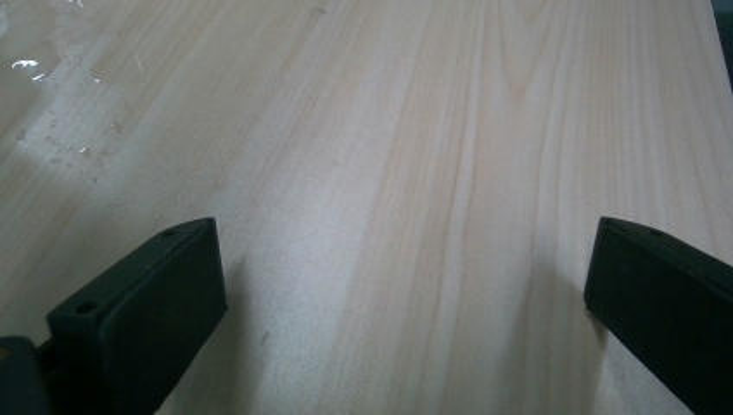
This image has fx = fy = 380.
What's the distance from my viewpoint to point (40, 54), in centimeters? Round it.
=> 14 cm
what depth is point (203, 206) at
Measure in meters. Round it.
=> 0.11 m
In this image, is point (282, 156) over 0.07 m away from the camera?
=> yes
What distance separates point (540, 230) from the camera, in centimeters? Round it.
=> 11 cm
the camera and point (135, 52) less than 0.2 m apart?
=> yes
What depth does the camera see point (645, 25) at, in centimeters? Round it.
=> 15 cm
